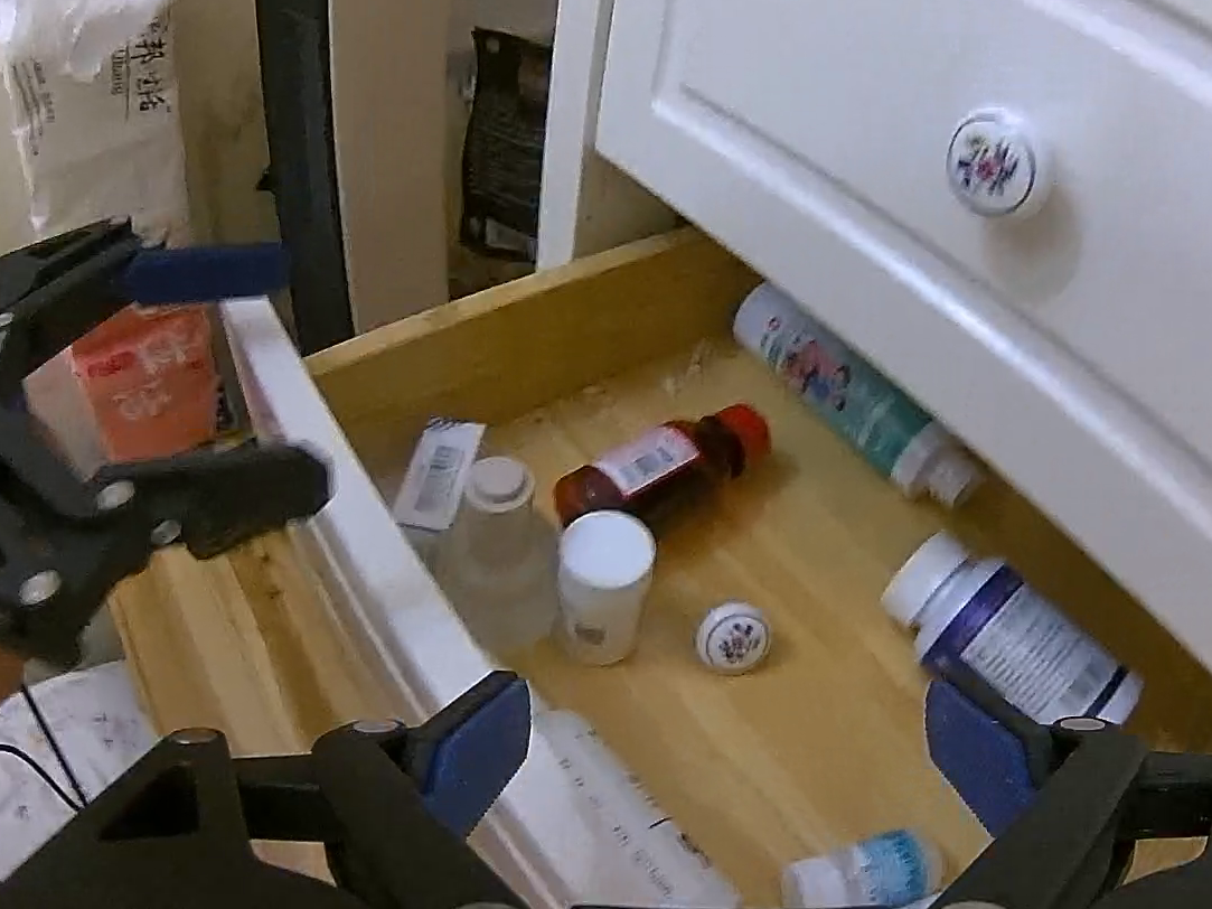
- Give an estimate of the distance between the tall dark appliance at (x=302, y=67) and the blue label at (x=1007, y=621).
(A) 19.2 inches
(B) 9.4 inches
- A
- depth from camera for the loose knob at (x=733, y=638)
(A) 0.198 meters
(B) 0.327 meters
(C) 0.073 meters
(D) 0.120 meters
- B
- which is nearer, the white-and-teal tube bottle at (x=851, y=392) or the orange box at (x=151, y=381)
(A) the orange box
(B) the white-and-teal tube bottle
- B
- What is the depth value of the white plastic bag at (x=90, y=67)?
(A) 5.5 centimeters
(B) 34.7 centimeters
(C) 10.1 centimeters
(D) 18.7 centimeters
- B
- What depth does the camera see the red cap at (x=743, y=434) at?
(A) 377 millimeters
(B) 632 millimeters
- A
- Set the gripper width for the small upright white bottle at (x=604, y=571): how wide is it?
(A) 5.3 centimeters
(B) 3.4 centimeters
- B
